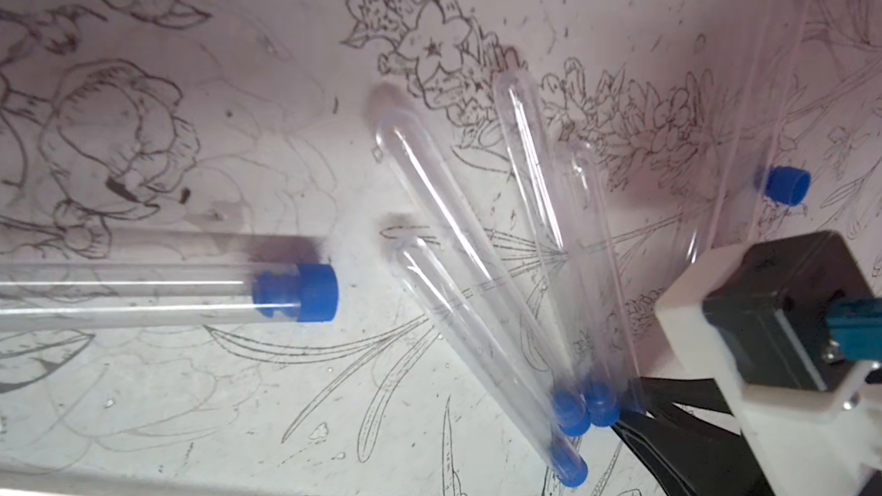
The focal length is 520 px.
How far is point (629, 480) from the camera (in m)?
0.317
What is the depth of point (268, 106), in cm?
12.9
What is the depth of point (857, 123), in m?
0.282
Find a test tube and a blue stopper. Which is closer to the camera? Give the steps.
Test tube: pixel (3, 297), depth ≈ 11.6 cm
Blue stopper: pixel (785, 187), depth ≈ 24.0 cm
Comparison: 11.6 < 24.0
Closer: test tube
